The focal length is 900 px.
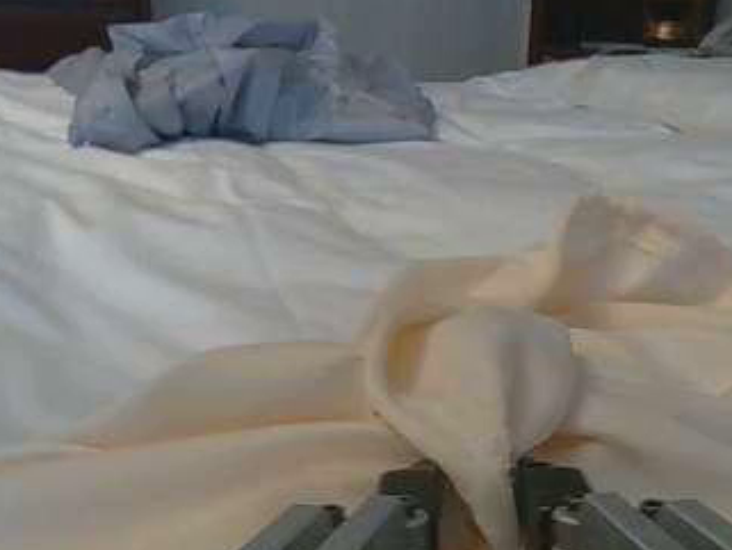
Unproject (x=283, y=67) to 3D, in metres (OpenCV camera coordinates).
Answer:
(-0.088, -0.227, 0.995)

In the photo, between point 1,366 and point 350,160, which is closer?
point 1,366

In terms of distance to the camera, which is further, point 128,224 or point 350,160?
point 350,160

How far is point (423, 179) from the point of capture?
0.771 meters

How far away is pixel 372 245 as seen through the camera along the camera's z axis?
24.07 inches

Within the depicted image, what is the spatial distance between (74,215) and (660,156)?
0.567 metres

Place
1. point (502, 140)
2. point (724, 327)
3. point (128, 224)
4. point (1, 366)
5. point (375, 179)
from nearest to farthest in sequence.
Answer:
1. point (724, 327)
2. point (1, 366)
3. point (128, 224)
4. point (375, 179)
5. point (502, 140)

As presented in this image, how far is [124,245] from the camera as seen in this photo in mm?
576

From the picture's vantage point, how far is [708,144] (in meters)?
0.932

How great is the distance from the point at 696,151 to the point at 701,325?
605 mm

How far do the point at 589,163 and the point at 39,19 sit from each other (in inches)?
89.49

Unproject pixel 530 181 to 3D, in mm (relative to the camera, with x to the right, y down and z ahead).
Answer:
(149, -84, 805)

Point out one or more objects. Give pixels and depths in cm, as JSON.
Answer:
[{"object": "cream-yellow shirt", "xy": [470, 373], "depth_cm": 25.3}]

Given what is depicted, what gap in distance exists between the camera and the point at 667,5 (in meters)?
2.449

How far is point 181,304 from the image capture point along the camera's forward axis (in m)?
0.498

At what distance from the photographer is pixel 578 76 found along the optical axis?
1525 millimetres

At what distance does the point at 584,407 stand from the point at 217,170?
1.849ft

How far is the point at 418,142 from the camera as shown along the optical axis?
3.227ft
